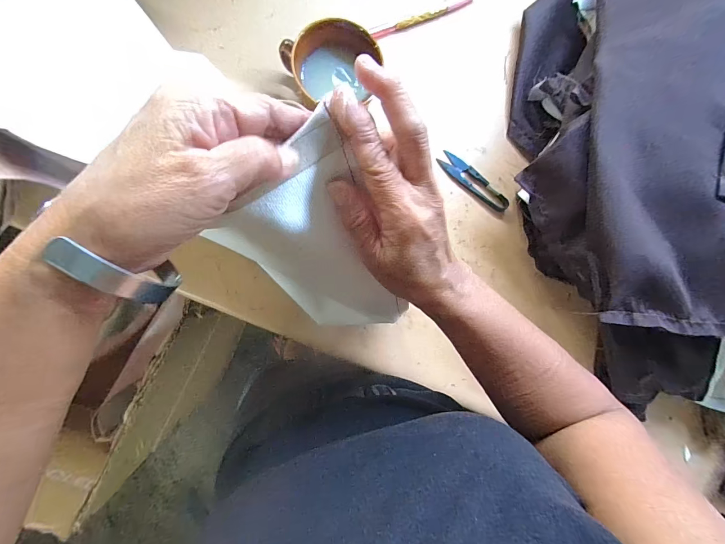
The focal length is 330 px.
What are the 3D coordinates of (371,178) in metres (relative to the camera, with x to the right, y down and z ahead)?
(0.005, -0.049, 0.174)

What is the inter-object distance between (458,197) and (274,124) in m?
0.283

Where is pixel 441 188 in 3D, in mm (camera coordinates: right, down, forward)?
(93, -98, 390)

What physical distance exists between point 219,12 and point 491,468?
490 millimetres

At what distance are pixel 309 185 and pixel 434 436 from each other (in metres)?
0.179

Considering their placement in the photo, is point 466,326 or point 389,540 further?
point 466,326

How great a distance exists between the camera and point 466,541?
16.9 centimetres

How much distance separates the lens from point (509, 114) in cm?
40.0

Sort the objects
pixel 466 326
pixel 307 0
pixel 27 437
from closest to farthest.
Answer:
pixel 27 437 → pixel 466 326 → pixel 307 0

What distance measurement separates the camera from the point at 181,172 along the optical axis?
12.2cm

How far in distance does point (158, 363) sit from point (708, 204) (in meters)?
0.620

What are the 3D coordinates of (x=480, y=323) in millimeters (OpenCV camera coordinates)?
(83, 36, 233)

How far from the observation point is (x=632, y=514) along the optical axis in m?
0.194

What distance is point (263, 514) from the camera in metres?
0.186

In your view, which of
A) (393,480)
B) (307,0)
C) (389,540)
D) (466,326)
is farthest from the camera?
(307,0)

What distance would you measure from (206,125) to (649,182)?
358mm

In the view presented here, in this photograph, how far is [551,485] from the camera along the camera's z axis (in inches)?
7.95

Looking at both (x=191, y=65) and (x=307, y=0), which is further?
(x=307, y=0)

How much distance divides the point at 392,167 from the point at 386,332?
9.12 inches

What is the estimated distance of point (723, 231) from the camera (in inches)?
11.43

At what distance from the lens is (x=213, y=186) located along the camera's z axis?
125 mm

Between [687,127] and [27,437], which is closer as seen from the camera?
[27,437]

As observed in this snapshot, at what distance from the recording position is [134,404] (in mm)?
436
